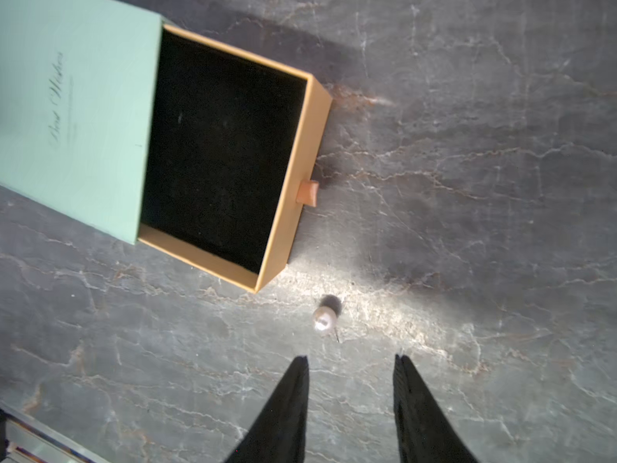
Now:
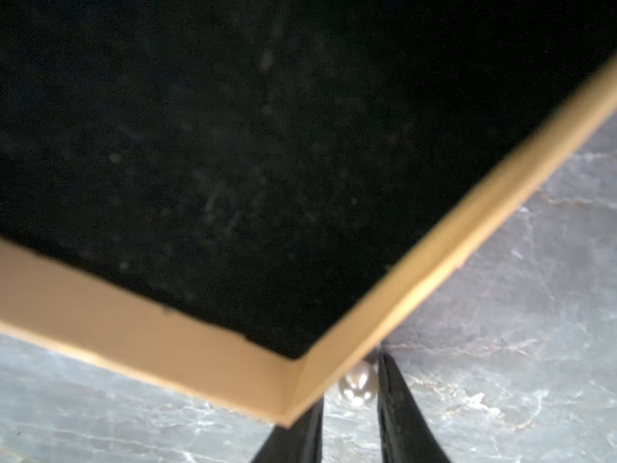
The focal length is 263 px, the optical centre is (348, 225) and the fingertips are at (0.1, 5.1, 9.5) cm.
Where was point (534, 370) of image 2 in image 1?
[447, 302]
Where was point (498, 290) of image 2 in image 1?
[384, 239]
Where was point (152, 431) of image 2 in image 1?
[217, 401]
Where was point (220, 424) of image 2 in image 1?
[256, 389]
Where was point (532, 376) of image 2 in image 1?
[449, 308]
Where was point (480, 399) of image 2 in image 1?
[423, 340]
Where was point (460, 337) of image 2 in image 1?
[380, 279]
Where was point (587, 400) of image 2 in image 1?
[513, 330]
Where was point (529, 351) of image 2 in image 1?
[432, 284]
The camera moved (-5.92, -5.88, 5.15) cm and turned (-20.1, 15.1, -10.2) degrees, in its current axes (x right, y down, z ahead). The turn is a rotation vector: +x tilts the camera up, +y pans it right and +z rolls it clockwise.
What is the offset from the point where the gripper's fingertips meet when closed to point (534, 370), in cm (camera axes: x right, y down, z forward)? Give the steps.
In image 1: (447, 302)
Lens distortion: small
Without the rotation = (447, 302) rotated by (20.1, -15.1, 10.2) degrees = (365, 215)
Disparity in x = 365 - 534 = -169 px
Pixels from centre = 365 - 348 = 17 px
Depth = (focal length * move right - pixels from centre * move ahead) / disparity = (263 * (-5.92) - 17 * 5.15) / (-169) = (-1556.96 - 87.55) / (-169) = -1644.51 / (-169) = 9.7 cm
Right of the camera ≈ 6.9 cm
Down from the camera ≈ 5.1 cm
Offset = (right, down, depth) - fingertips = (6.9, 5.1, 9.7) - (0.1, 5.1, 9.5) = (6.8, 0.0, 0.2) cm
If I closed now, would that point be between the fingertips? no
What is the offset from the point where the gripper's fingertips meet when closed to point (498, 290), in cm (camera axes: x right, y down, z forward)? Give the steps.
In image 1: (384, 239)
Lens distortion: small
Without the rotation = (384, 239) rotated by (20.1, -15.1, 10.2) degrees = (319, 144)
Disparity in x = 319 - 498 = -179 px
Pixels from centre = 319 - 348 = -29 px
Depth = (focal length * move right - pixels from centre * move ahead) / disparity = (263 * (-5.92) - (-29) * 5.15) / (-179) = (-1556.96 - (-149.35)) / (-179) = -1407.61 / (-179) = 7.9 cm
Right of the camera = (x - centre x) * depth / focal length = (498 - 348) * 7.9 / 263 = 4.5 cm
Down from the camera = (y - centre y) * depth / focal length = (290 - 225) * 7.9 / 263 = 2.0 cm
Offset = (right, down, depth) - fingertips = (4.5, 2.0, 7.9) - (0.1, 5.1, 9.5) = (4.4, -3.1, -1.6) cm
If I closed now, would that point be between the fingertips? no
